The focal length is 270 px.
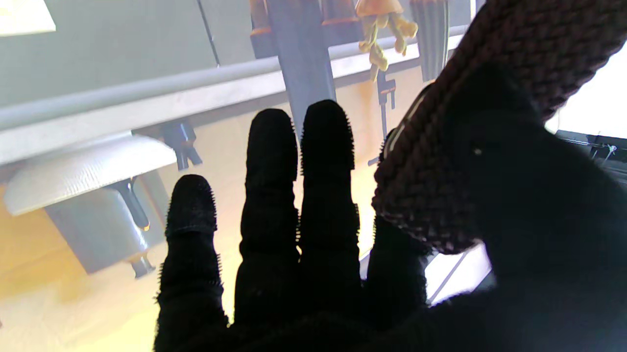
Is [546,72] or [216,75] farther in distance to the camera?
[216,75]

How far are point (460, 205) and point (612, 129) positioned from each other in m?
4.920

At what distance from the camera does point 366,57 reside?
453 millimetres

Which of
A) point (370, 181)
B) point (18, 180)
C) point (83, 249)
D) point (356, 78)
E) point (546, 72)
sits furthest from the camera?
point (370, 181)

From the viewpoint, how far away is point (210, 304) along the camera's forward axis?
0.096 meters

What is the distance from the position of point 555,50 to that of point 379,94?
42.5 centimetres

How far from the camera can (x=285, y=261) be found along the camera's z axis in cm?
9.2

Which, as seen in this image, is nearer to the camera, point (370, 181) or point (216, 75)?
point (216, 75)

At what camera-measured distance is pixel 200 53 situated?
0.311 metres

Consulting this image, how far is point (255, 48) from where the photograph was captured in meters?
0.345

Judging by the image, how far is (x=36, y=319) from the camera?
0.269 meters

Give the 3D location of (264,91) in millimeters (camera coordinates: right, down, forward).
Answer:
(-66, -114, 361)

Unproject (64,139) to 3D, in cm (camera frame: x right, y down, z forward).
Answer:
(-24.2, -3.6, 25.7)

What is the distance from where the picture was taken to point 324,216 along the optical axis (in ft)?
0.318

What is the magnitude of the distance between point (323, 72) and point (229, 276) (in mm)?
333

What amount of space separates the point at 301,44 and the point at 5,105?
0.320 metres

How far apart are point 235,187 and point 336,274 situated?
0.294 meters

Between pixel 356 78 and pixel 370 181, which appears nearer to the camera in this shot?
pixel 356 78

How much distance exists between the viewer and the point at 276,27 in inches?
14.00

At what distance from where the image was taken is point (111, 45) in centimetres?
26.5

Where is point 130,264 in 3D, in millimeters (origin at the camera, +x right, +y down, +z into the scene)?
(-213, 103, 309)

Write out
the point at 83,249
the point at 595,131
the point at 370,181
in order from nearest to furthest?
the point at 83,249, the point at 370,181, the point at 595,131

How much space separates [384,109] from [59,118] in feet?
1.503
